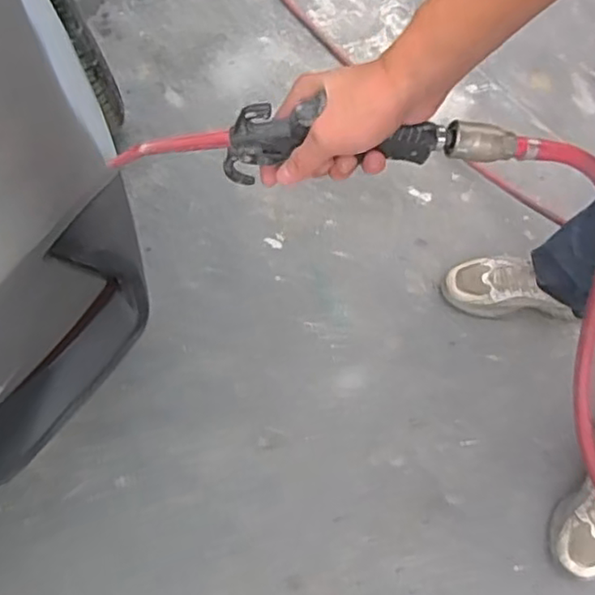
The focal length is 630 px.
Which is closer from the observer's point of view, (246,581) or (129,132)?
(246,581)

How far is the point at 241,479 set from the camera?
3.504 ft

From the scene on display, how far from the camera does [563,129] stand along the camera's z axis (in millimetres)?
1290

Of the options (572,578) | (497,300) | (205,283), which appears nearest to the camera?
(572,578)

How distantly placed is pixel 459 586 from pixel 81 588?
23.83 inches

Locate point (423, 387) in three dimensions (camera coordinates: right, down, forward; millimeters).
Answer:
(220, 158, 1097)

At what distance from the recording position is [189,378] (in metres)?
1.128

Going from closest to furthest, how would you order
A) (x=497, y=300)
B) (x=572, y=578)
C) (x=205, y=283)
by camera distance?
(x=572, y=578)
(x=497, y=300)
(x=205, y=283)

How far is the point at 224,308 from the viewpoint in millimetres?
1181

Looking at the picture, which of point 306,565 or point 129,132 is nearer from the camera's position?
point 306,565

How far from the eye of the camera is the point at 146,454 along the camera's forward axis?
1.084 m

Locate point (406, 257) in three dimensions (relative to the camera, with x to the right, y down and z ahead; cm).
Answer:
(20.7, -7.6, 119.3)

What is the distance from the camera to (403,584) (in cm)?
99.7

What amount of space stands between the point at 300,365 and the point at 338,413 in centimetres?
10.8

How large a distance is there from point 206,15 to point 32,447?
44.10 inches

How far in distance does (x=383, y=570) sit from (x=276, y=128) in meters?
0.803

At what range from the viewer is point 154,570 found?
3.366ft

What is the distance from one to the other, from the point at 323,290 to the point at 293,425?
25.7 cm

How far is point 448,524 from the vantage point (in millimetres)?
1022

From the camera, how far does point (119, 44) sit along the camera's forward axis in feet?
4.511

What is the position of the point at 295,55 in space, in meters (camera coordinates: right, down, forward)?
(-0.004, -0.515, 1.339)

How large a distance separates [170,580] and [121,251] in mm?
683

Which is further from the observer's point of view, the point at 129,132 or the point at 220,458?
the point at 129,132
